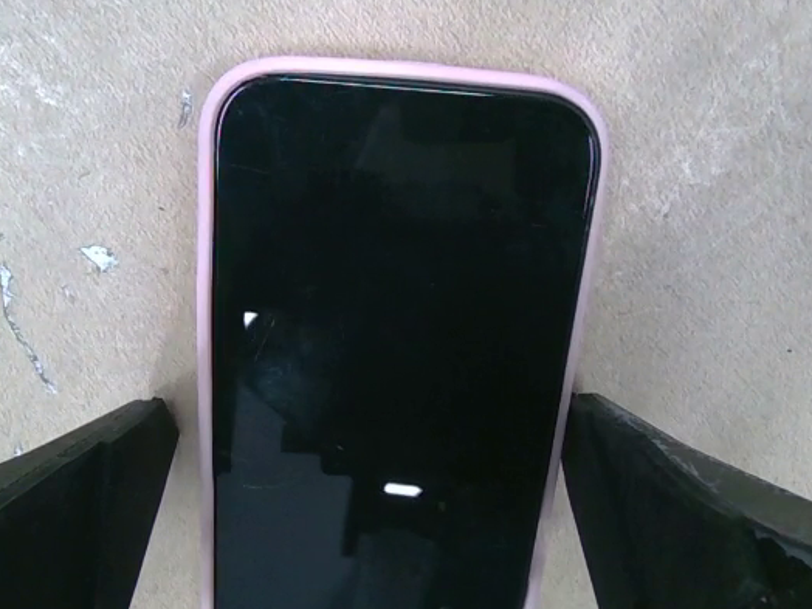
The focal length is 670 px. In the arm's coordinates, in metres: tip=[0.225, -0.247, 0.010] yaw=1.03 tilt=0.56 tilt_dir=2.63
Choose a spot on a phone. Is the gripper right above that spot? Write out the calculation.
Phone: pixel (399, 175)
Going straight down, the gripper lands at: (367, 410)
Error right in the image ≈ 0.007 m
Error up in the image ≈ 0.053 m
Image right, in the arm's axes = (cos(yaw), sin(yaw)) = (cos(1.03), sin(1.03)) = (0.515, 0.857)
Image up, in the arm's axes = (-sin(yaw), cos(yaw)) = (-0.857, 0.515)
Move = error right · image right + error up · image up = 0.007 · (0.515, 0.857) + 0.053 · (-0.857, 0.515) = (-0.042, 0.033) m
New position = tip + move = (0.225, -0.247) + (-0.042, 0.033) = (0.183, -0.214) m
Length of the move = √((-0.042)² + 0.033²) = 0.053 m
Lined up (within 0.02 m)? 0.053 ≥ 0.02, so no
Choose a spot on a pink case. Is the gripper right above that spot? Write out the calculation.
Pink case: pixel (279, 65)
Going straight down, the gripper lands at: (367, 410)
Error right in the image ≈ -0.016 m
Error up in the image ≈ 0.072 m
Image right, in the arm's axes = (cos(yaw), sin(yaw)) = (cos(1.03), sin(1.03)) = (0.515, 0.857)
Image up, in the arm's axes = (-sin(yaw), cos(yaw)) = (-0.857, 0.515)
Move = error right · image right + error up · image up = -0.016 · (0.515, 0.857) + 0.072 · (-0.857, 0.515) = (-0.070, 0.023) m
New position = tip + move = (0.225, -0.247) + (-0.070, 0.023) = (0.155, -0.224) m
Length of the move = √((-0.070)² + 0.023²) = 0.074 m
Lined up (within 0.02 m)? 0.074 ≥ 0.02, so no
